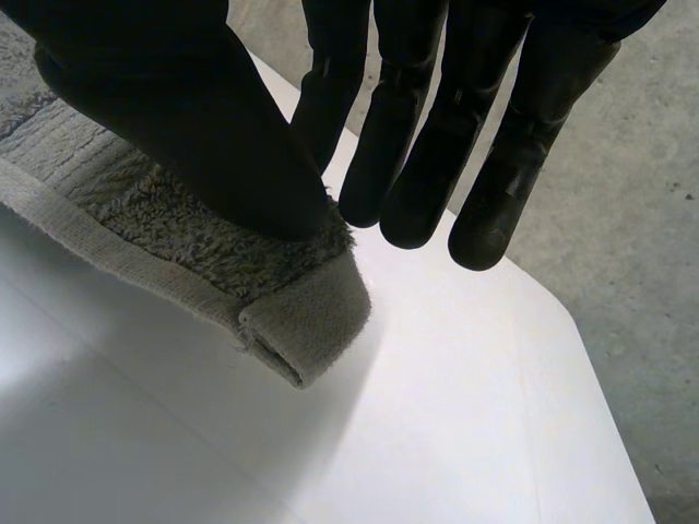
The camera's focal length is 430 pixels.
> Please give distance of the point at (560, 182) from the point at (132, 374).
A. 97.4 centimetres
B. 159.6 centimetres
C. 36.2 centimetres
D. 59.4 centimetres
D. 59.4 centimetres
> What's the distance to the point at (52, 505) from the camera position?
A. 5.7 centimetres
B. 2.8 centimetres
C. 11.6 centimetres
C. 11.6 centimetres
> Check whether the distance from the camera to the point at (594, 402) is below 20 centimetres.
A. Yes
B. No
B. No
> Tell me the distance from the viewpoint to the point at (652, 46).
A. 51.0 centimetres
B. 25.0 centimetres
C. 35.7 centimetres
A. 51.0 centimetres
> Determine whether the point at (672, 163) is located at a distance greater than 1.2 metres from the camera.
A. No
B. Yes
A. No
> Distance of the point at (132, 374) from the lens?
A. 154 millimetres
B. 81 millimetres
A. 154 millimetres
